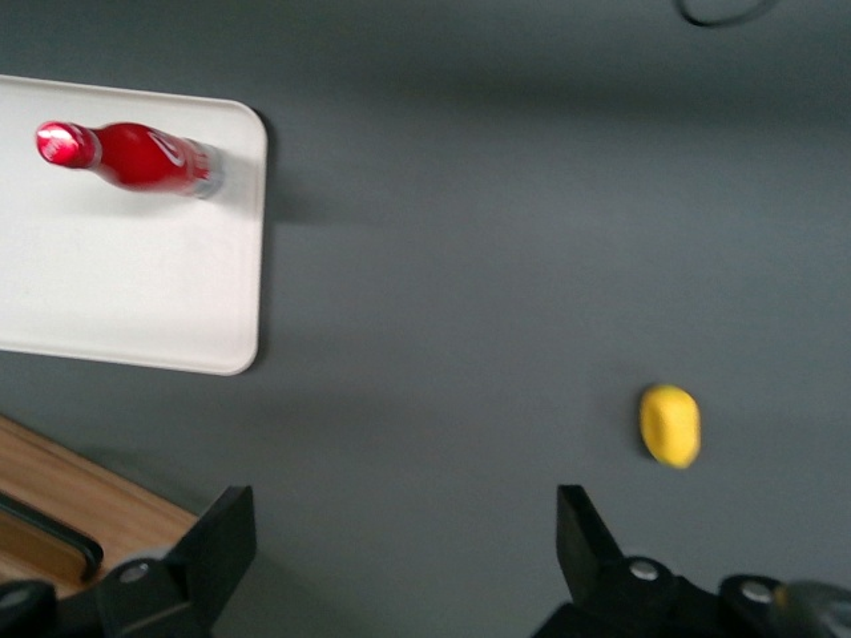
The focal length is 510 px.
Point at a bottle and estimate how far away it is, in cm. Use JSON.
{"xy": [134, 156], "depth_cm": 36.9}
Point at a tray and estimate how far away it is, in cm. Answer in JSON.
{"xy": [116, 275], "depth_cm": 51.0}
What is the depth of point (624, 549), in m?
0.57
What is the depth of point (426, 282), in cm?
51.3
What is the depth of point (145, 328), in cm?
51.9
